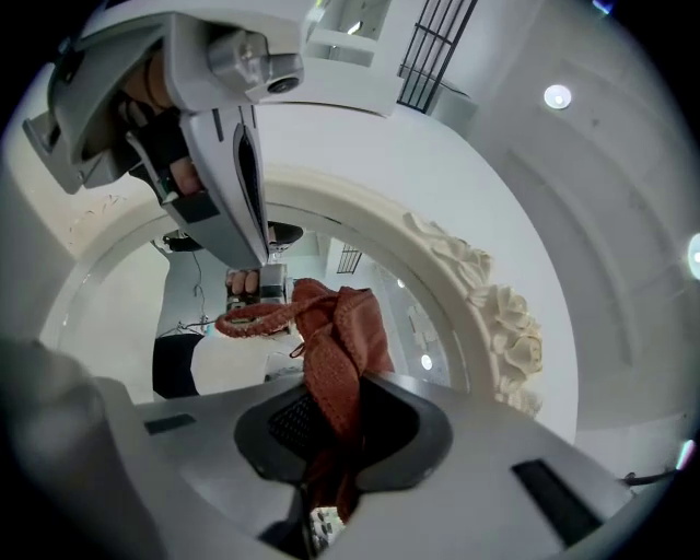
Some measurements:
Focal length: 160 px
### the point at x=368, y=299 or the point at x=359, y=219 nearer to camera
the point at x=368, y=299

### Tell me the distance from the viewpoint to the point at x=359, y=244. Report lengths in cm.
19.4 cm

### At what distance from the camera does the point at x=321, y=364 appear? Report lengths in cm.
7.9 cm

### Which has more distance from the camera: the point at x=335, y=233 or the point at x=362, y=277?
the point at x=362, y=277

### Report the point-to-point distance between the point at x=359, y=244 and the point at x=368, y=299. Report lengths in cm.
10.1 cm

